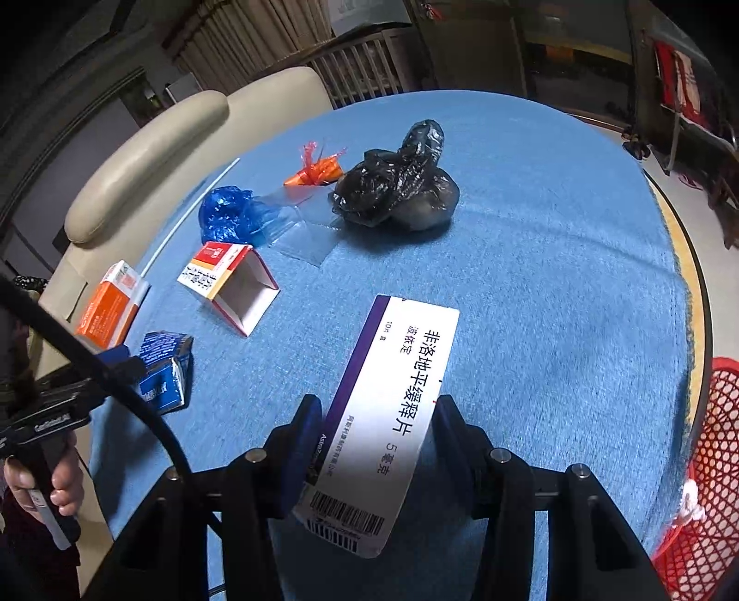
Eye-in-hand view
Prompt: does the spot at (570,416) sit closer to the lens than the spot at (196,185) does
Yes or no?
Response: Yes

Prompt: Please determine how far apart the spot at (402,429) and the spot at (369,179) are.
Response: About 157 millimetres

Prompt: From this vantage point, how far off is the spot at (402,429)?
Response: About 122 millimetres

